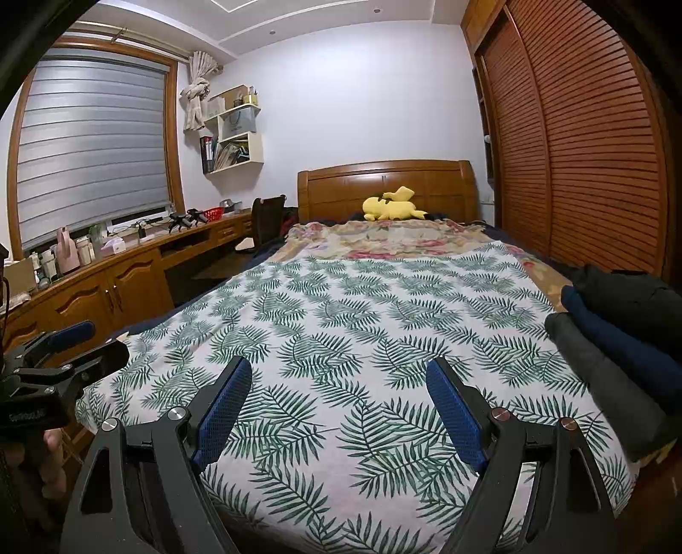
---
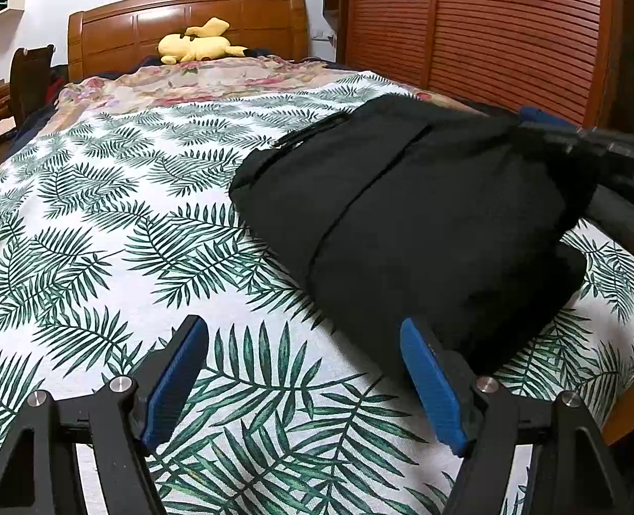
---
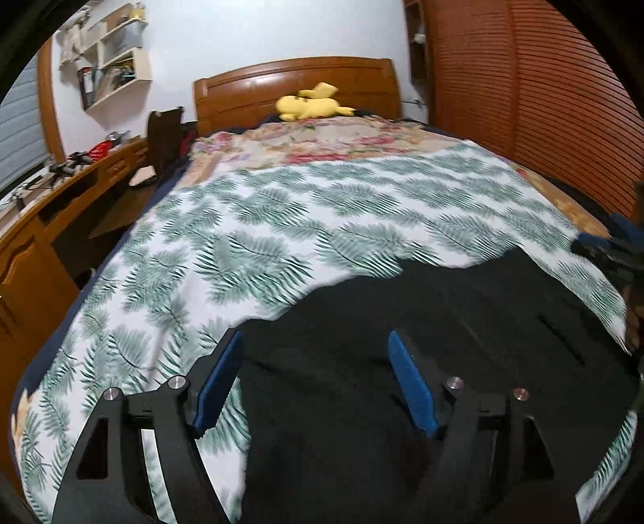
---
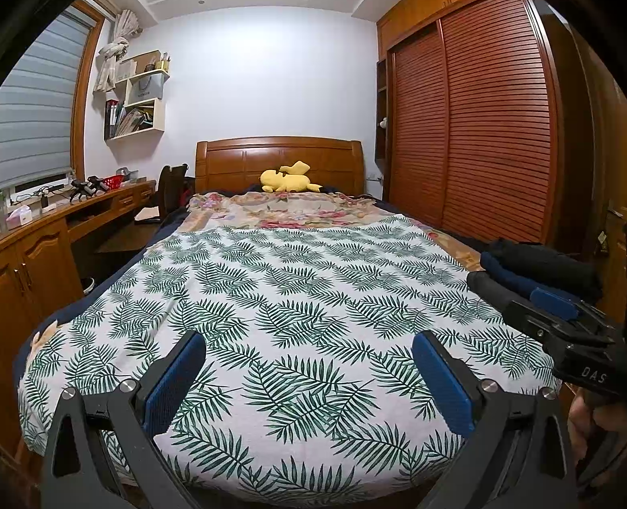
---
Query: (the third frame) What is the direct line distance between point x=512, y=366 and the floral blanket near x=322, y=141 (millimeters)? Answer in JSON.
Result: {"estimate_mm": 1102}
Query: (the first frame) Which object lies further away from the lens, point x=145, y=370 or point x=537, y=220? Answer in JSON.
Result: {"estimate": "point x=537, y=220"}
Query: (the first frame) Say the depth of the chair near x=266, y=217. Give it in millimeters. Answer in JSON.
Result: {"estimate_mm": 1658}
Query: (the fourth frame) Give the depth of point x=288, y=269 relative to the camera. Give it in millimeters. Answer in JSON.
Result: {"estimate_mm": 715}
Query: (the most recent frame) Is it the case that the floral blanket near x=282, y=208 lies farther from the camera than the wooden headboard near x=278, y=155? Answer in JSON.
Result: {"estimate": false}
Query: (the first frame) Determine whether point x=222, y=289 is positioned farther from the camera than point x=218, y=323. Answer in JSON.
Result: {"estimate": true}
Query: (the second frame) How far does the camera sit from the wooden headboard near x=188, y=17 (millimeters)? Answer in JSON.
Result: {"estimate_mm": 1280}
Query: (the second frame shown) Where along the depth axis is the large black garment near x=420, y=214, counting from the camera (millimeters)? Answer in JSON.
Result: {"estimate_mm": 179}
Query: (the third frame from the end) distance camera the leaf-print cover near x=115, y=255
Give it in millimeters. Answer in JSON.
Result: {"estimate_mm": 271}
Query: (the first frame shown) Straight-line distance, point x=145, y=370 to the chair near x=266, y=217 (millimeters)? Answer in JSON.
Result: {"estimate_mm": 1337}
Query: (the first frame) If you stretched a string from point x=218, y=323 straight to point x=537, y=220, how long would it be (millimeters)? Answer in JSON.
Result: {"estimate_mm": 1342}
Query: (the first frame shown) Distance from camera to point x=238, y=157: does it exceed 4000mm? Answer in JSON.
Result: {"estimate": false}
